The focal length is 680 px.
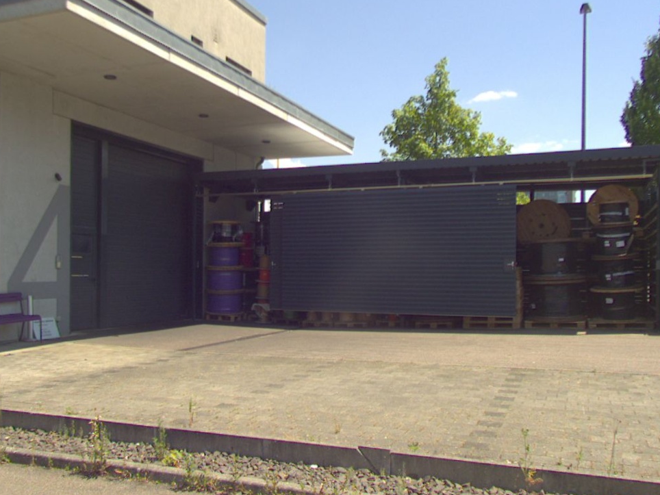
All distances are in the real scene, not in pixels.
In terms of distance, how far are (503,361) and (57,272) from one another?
8.30 meters

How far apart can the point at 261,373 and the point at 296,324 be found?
8.75 meters

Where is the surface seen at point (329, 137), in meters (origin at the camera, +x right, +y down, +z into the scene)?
(-0.04, -2.84, 18.41)

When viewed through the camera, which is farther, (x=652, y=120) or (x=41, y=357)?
(x=652, y=120)

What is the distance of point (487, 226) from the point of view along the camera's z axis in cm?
1469

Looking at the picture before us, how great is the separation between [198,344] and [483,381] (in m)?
5.90

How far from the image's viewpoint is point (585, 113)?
1976cm

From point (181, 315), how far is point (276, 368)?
8.95 m

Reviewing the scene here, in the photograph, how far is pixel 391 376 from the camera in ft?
27.8

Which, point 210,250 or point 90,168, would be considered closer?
point 90,168

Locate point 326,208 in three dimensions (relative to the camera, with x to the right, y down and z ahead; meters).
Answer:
(-0.11, -0.89, 16.00)

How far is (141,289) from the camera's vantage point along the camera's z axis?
1592cm

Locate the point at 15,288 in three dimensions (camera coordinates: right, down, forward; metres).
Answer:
(-5.57, 0.70, 11.66)

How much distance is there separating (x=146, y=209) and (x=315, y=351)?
707 cm

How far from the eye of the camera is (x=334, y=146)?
61.5 ft

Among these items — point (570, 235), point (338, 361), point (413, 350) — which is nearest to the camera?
point (338, 361)

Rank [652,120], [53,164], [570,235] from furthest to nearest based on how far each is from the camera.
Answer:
[652,120]
[570,235]
[53,164]

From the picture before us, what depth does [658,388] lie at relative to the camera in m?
7.81

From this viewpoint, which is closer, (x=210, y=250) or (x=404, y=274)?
(x=404, y=274)

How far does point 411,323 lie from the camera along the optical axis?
16357mm

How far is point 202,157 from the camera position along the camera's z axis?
1788 centimetres

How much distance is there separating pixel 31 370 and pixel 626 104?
16751 millimetres

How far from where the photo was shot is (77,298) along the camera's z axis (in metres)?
13.8
